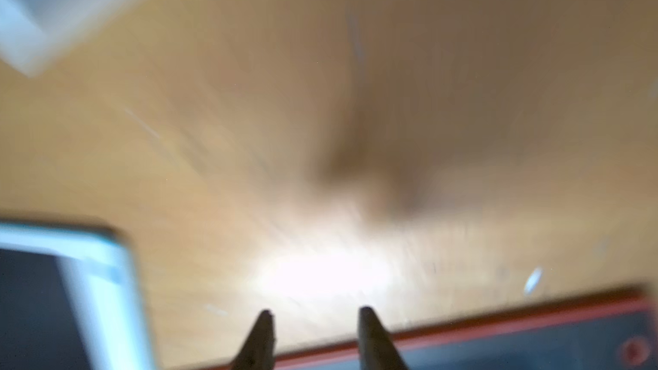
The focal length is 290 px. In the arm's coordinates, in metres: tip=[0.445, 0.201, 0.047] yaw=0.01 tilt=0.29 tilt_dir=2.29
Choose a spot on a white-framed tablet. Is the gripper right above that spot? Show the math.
White-framed tablet: at (18, 326)
Going straight down, the gripper lands at: (318, 268)
Offset right in the image ≈ -0.182 m
Offset up in the image ≈ -0.061 m
Image right, in the arm's axes = (cos(yaw), sin(yaw)) = (cos(0.01), sin(0.01)) = (1.000, 0.010)
Image up, in the arm's axes = (-sin(yaw), cos(yaw)) = (-0.010, 1.000)
Move = offset right × image right + offset up × image up = -0.182 × (1.000, 0.010) + (-0.061) × (-0.010, 1.000) = (-0.181, -0.063) m
Goal = tip + move = (0.445, 0.201) + (-0.181, -0.063) = (0.264, 0.138) m
Length of the move = √((-0.181)² + (-0.063)²) = 0.192 m
Lined up (within 0.02 m)? 0.192 ≥ 0.02, so no
